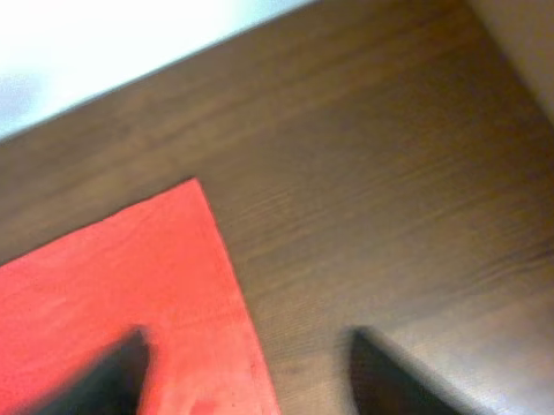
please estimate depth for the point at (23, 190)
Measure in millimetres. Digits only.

464

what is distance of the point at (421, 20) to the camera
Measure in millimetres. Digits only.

496

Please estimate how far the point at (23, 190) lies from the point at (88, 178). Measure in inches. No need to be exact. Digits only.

4

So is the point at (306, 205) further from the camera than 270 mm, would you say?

Yes.

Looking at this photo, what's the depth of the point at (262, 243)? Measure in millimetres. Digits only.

438

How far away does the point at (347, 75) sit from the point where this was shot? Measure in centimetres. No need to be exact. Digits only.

48

